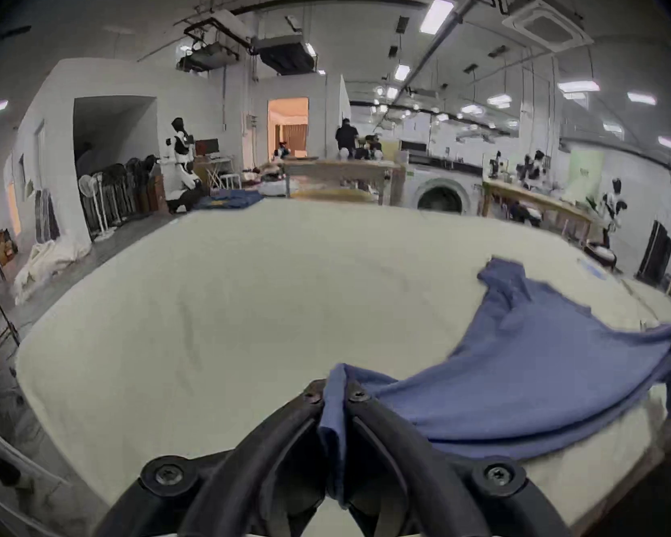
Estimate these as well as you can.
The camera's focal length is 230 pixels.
- What distance is the spot at (372, 268) from the camera at in m? Tell me briefly.
- The spot at (372, 268) is at a depth of 0.455 meters.
- Would the spot at (300, 215) be more than 0.38 meters from the camera in this shot? (yes/no)
- Yes
- what depth is the spot at (234, 118) at
Measure in m. Tell me briefly.
- The range from the camera to the spot at (234, 118) is 4.664 meters.
- Is the spot at (279, 94) located more distant from the camera compared to the spot at (158, 247)? (yes/no)
- Yes
